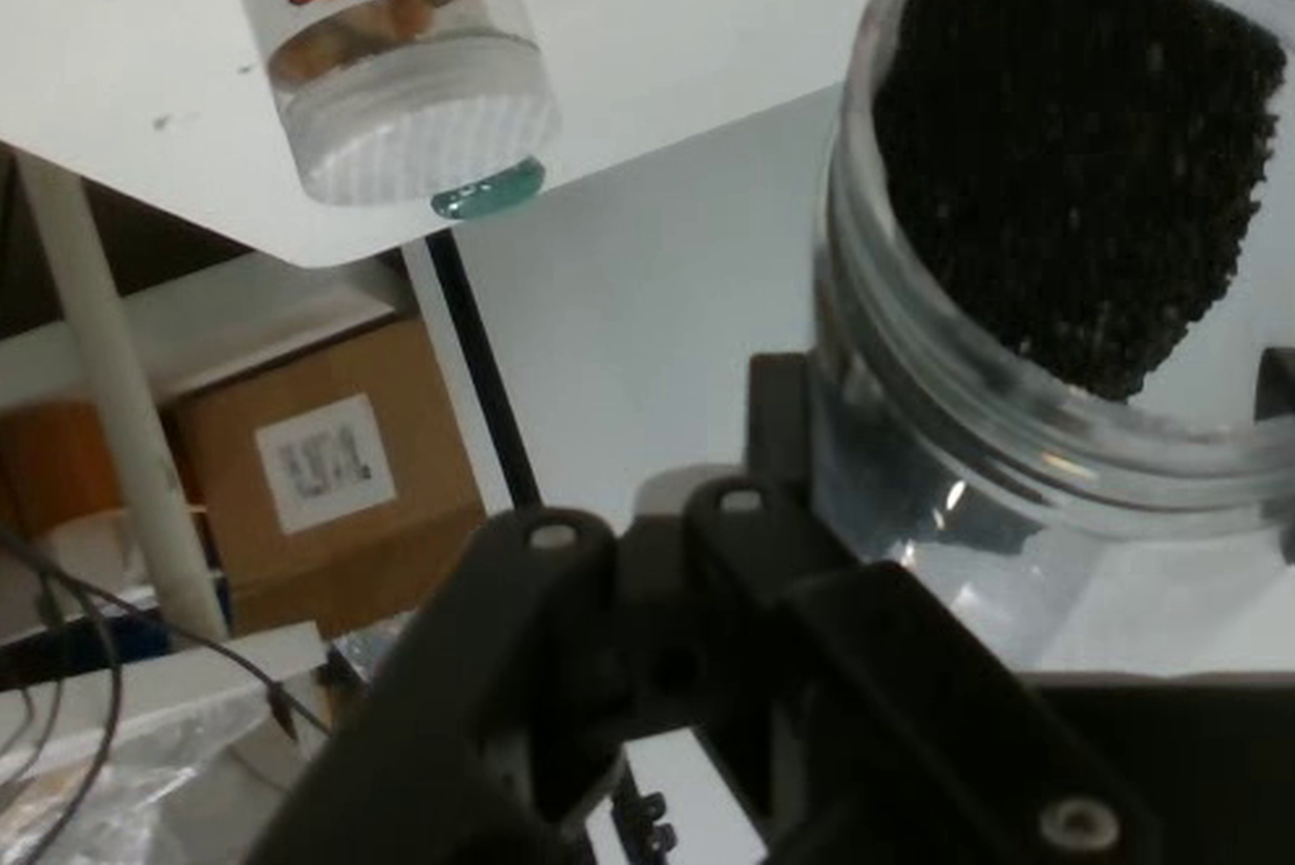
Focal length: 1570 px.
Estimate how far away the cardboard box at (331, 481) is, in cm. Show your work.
Physical size ≈ 24.0 cm
Edge pixels: (294, 364), (376, 620)
Size in the image = √((376 − 294)² + (620 − 364)²) = 269 px
Depth = focal length × physical size ÷ size in the image = 1570 × 24.0 ÷ 269 = 140.1 cm
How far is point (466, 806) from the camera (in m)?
0.102
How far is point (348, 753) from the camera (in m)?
0.108
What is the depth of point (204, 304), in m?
1.292
